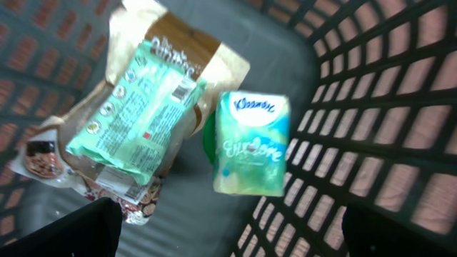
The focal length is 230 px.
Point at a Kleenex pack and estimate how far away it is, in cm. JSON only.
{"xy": [251, 113], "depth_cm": 16.6}
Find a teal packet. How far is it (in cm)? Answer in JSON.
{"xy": [123, 138], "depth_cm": 21.3}
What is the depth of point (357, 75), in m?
0.20
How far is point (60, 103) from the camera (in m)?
0.23
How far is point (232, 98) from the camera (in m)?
0.17
